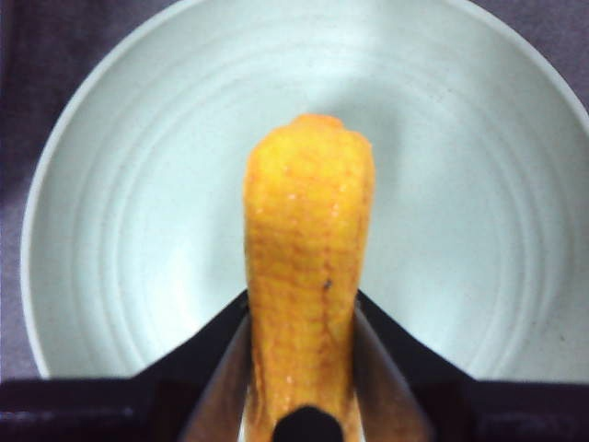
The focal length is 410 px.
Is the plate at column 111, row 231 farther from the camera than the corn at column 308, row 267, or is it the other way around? The plate.
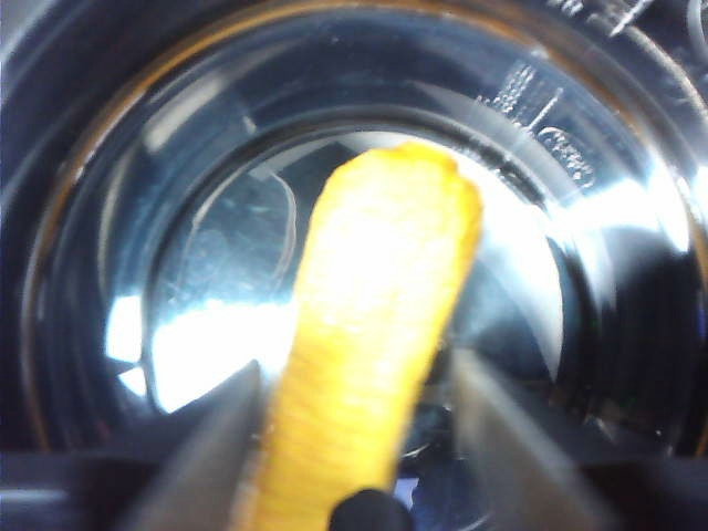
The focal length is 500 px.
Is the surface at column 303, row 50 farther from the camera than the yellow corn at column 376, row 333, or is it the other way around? The surface at column 303, row 50.
